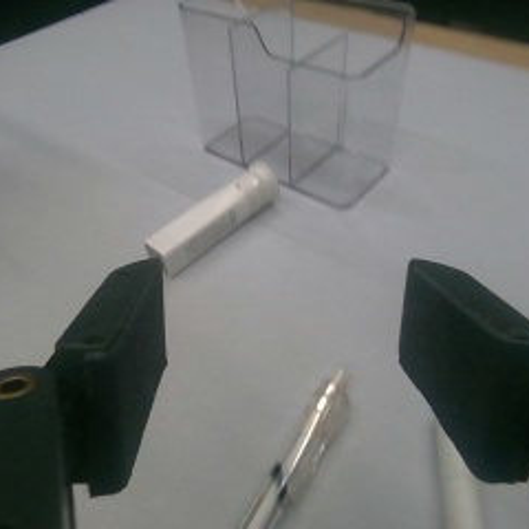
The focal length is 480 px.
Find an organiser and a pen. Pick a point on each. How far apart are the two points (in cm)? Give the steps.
Organiser: pixel (336, 42), depth ≈ 28.5 cm
Pen: pixel (325, 415), depth ≈ 20.1 cm
Gap across the image ≈ 19.7 cm
Depth gap = 28.5 - 20.1 = 8.4 cm
Straight-line distance = sqrt(gap across the image^2 + depth gap^2) = sqrt(19.7^2 + 8.4^2) = 21.4 cm
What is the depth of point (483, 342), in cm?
7.4
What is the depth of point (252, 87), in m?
0.286
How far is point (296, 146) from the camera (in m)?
0.292
